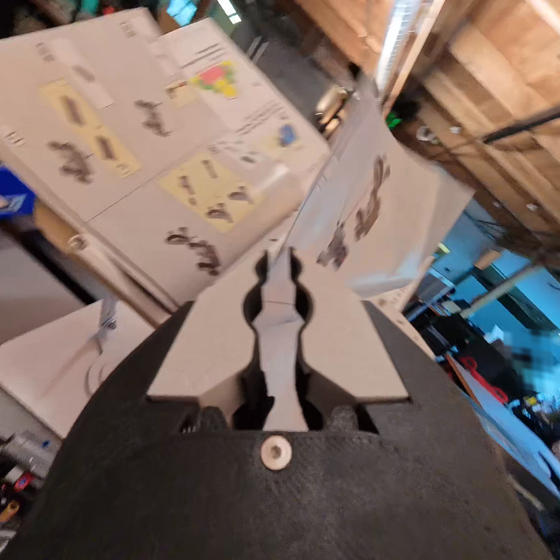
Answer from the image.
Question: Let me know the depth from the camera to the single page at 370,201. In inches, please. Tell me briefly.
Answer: Depth: 6.8in.

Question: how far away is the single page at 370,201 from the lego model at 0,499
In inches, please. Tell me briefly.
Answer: 13.7in or so.

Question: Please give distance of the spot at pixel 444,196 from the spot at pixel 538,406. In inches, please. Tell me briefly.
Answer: The distance is about 167.3in.

